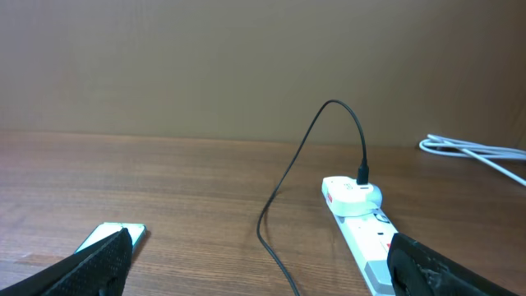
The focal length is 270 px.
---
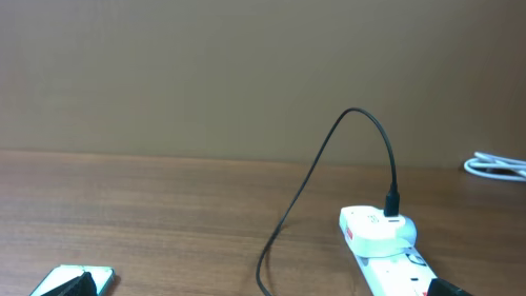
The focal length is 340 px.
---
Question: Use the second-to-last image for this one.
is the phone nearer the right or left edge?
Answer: left

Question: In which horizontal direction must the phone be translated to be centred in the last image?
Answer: right

